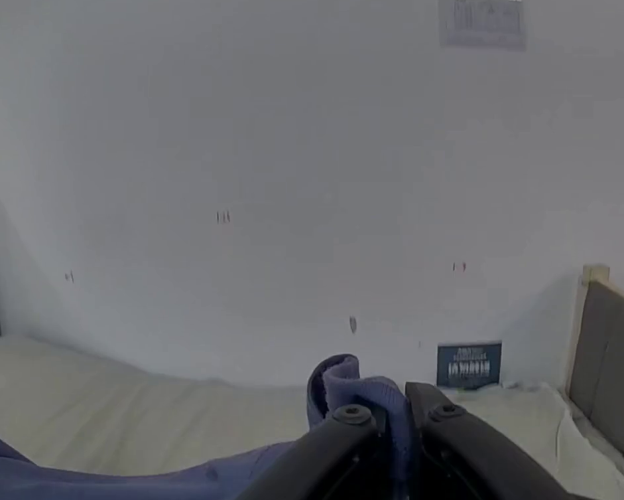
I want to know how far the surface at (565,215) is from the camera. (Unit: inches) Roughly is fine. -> The depth is 33 inches.
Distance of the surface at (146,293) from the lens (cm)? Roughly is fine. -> I'd say 113 centimeters.
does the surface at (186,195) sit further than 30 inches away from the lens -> yes
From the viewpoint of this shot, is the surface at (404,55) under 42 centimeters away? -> no
